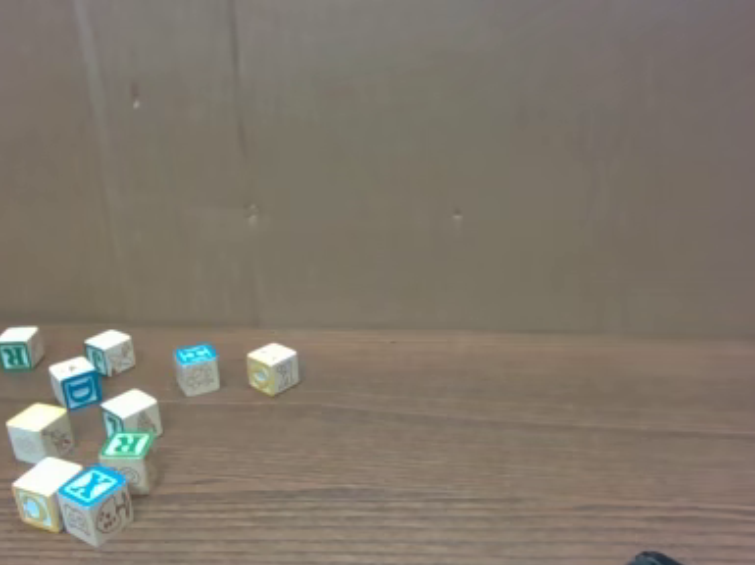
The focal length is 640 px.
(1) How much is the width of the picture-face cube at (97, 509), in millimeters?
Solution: About 43 millimeters.
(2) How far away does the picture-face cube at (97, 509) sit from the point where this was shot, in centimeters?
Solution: About 36.1 centimeters.
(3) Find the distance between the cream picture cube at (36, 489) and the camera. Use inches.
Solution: About 14.8 inches.
